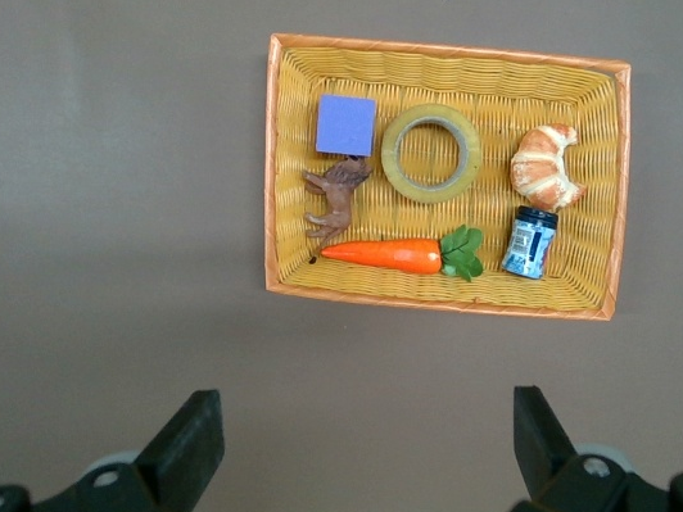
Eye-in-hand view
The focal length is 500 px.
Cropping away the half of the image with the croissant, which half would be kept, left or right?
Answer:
Left.
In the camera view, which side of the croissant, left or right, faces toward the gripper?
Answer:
Left.
